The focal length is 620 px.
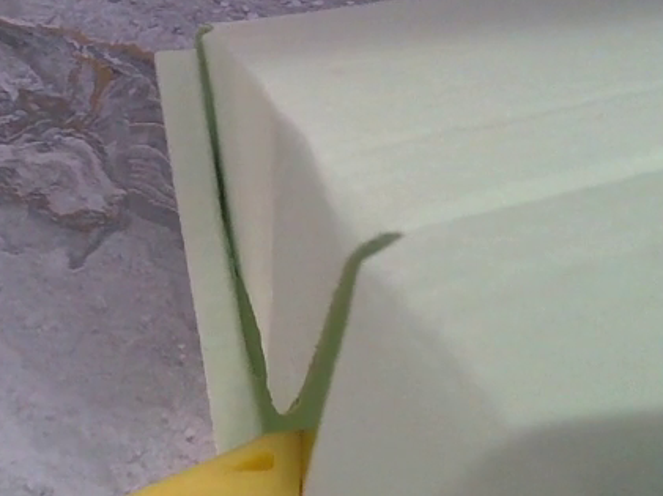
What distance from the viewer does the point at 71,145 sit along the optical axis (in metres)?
0.16

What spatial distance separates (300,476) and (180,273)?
8.3 cm

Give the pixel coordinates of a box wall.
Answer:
(533, 172)

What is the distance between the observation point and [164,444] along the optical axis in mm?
132

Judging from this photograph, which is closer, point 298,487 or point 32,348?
point 298,487

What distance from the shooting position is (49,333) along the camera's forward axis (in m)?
0.14

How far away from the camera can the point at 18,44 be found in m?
0.17

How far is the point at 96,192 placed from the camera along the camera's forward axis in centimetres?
15.4

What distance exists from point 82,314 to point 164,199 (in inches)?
1.38

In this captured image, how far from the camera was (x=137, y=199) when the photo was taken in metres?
0.15

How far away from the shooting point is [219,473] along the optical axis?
76mm

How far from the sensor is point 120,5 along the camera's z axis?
0.587 feet

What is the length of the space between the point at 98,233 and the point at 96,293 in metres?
0.02

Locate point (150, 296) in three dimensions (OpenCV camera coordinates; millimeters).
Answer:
(-43, 12, 145)

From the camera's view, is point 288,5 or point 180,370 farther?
point 288,5

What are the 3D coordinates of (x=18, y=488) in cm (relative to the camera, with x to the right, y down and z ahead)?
(-6.5, 5.0, 12.5)

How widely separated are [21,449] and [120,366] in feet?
0.09

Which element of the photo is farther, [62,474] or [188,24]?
[188,24]
